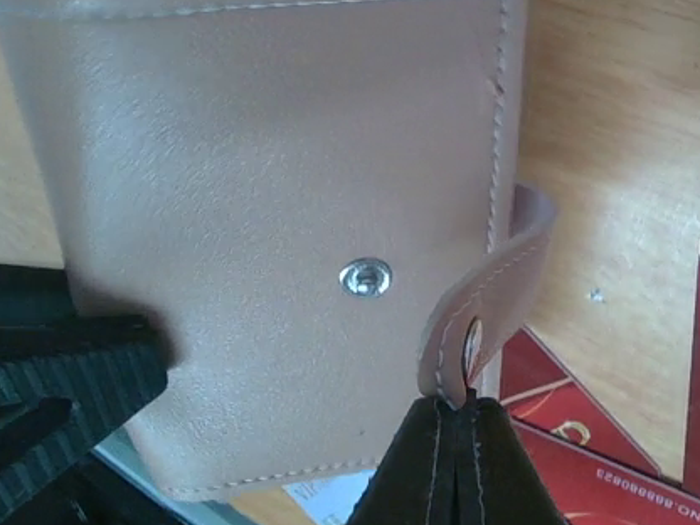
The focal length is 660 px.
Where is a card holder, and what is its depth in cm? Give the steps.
Position in the image: (275, 137)
Edges: (60, 238), (514, 178)
Size in pixels = √((514 − 60)² + (238 − 178)²) = 458 px
Physical size ≈ 7.5 cm
Distance = focal length × physical size / size in pixels = 660 × 7.5 / 458 = 10.8 cm
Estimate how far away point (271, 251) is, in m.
0.11
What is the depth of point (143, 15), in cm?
8.9
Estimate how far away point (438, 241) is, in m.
0.11
